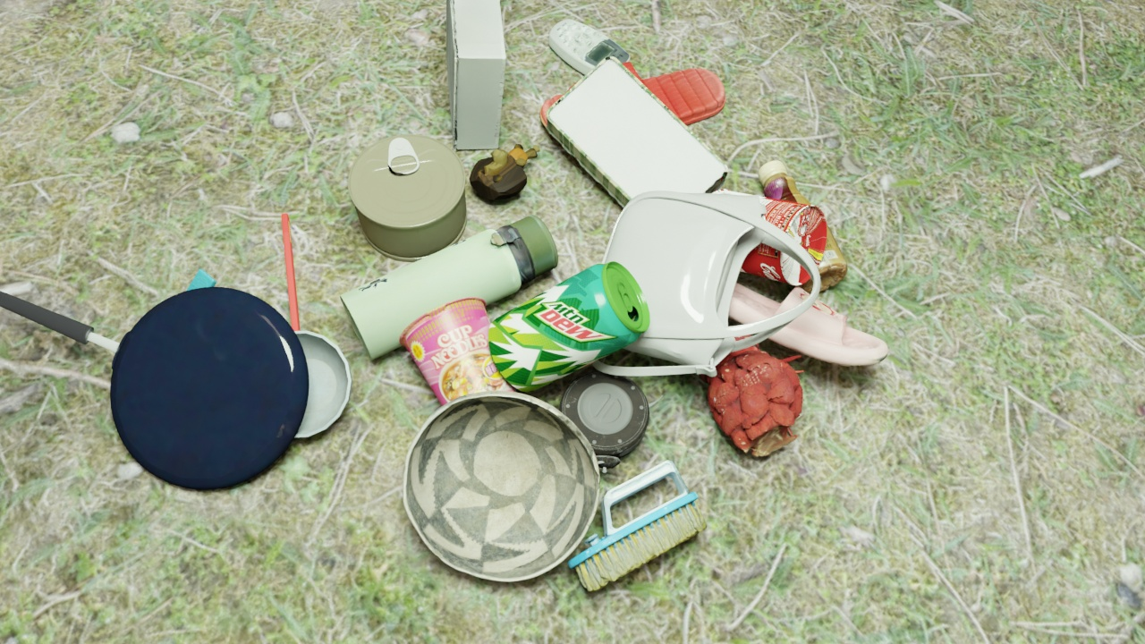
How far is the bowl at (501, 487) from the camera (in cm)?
77.0
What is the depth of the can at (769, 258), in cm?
89.7
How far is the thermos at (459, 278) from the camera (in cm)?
87.9
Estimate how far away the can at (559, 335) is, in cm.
79.6
